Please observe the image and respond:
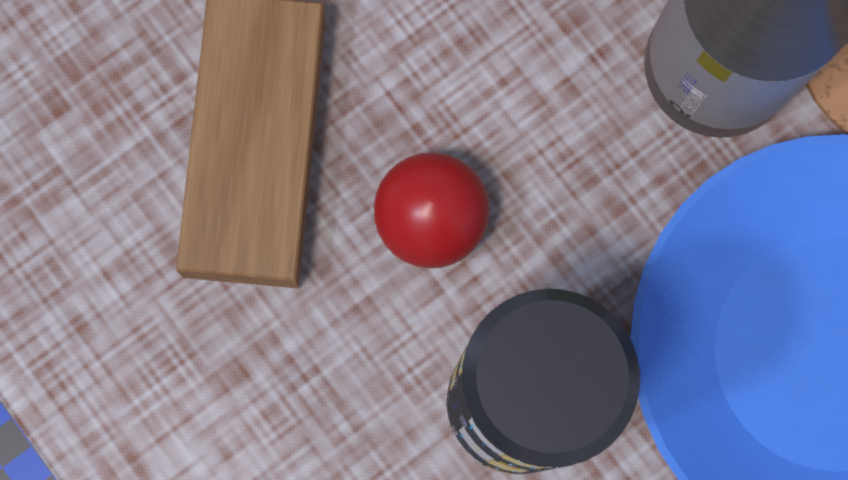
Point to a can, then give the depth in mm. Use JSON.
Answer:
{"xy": [543, 383], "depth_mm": 477}

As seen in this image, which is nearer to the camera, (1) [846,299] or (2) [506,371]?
(2) [506,371]

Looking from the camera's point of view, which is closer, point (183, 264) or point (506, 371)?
point (506, 371)

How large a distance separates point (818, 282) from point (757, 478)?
7.9 centimetres

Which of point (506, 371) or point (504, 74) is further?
point (504, 74)

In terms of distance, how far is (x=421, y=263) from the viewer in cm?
59.1

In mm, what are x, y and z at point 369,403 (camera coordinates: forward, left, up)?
(609, 20, -61)

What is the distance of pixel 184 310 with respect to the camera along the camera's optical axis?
0.613 metres

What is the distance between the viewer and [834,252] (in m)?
0.618

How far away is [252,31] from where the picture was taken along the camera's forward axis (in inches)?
23.88

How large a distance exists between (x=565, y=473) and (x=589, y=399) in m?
0.136

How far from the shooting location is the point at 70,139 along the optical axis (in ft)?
2.041

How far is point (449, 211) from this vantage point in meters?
0.579

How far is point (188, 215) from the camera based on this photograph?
59.5cm

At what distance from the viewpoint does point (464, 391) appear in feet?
1.575

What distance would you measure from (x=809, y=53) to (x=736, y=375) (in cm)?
14.0

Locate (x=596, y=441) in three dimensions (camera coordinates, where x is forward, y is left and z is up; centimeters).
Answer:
(47.5, -5.0, -5.9)

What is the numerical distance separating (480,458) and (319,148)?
0.449 feet
